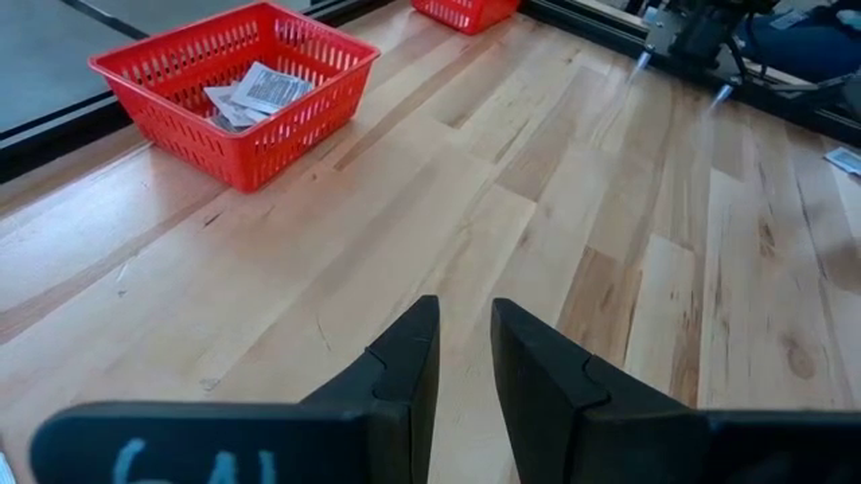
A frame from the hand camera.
Prompt: How far must the fingertips go to be at the red bin at pixel column 159, row 71?
[A] 30.0 cm
[B] 53.6 cm
[C] 16.8 cm
[D] 95.7 cm
Response: A

